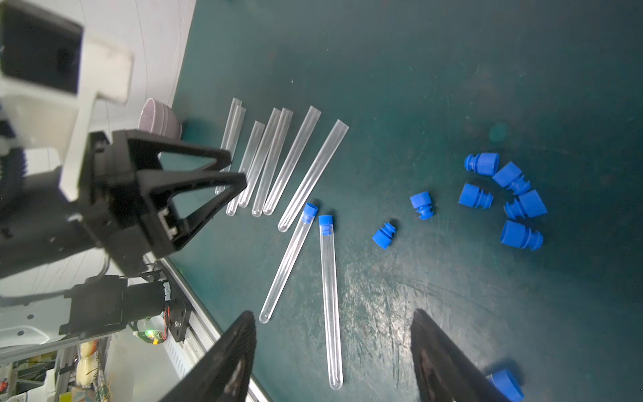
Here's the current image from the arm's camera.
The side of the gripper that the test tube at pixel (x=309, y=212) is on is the left.
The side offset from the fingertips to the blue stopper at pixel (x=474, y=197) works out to 10.9 centimeters right.
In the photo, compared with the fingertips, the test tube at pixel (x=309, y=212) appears higher.
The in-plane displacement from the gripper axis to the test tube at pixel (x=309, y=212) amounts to 2.5 centimeters left and 4.9 centimeters down.
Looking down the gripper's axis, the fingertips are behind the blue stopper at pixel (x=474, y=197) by 9.2 centimeters.
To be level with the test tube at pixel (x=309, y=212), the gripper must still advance 17.0 centimeters.
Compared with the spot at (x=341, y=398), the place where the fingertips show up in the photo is higher.
